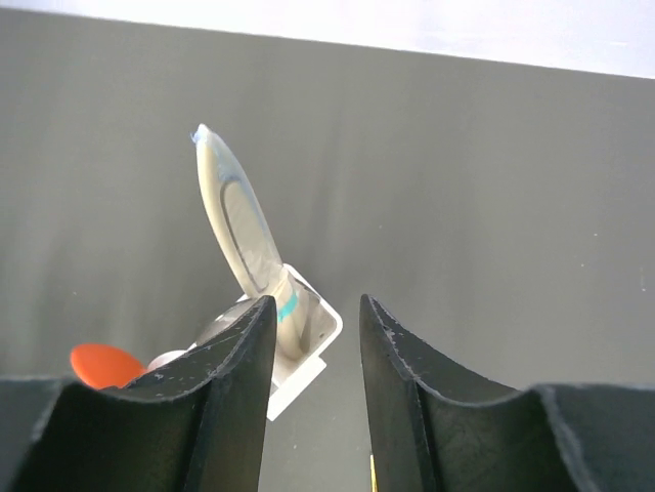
Let me know whether the point at column 195, row 41 is farther from the camera than 0.8 metres. -> Nope.
What depth would a depth sensor at the camera report for the point at column 462, row 219? In meters, please. Tell me briefly. -> Approximately 0.331 metres.
What is the Euclidean distance between the point at column 520, row 123 and the point at column 462, row 219? In meters, please. Tell me briefly. -> About 0.102 metres.
